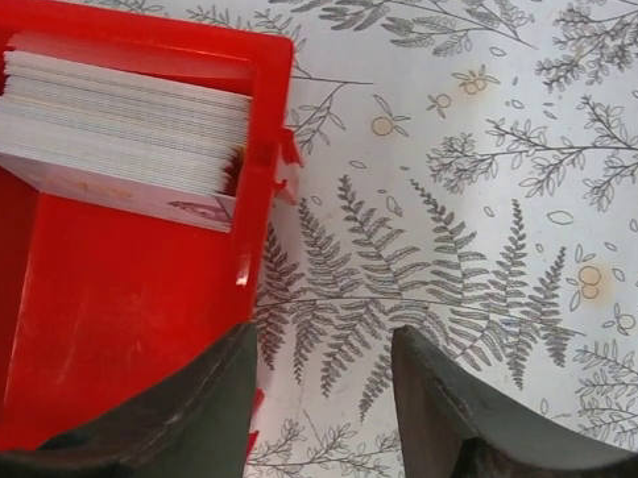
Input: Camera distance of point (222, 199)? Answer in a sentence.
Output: The distance from the camera to point (222, 199) comes out to 190 millimetres.
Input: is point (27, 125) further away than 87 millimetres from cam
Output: yes
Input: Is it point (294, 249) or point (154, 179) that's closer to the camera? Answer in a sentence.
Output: For point (294, 249) versus point (154, 179), closer to the camera is point (154, 179).
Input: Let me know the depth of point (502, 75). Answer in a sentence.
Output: Point (502, 75) sits 241 millimetres from the camera.
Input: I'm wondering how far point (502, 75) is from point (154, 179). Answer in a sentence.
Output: The segment joining point (154, 179) and point (502, 75) has a length of 149 millimetres.
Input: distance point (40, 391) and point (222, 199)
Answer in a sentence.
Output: Taking depth into account, point (40, 391) and point (222, 199) are 129 millimetres apart.
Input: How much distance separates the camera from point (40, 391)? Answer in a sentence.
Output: From the lens, point (40, 391) is about 242 millimetres away.
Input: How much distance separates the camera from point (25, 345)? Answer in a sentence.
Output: The distance between the lens and point (25, 345) is 242 millimetres.
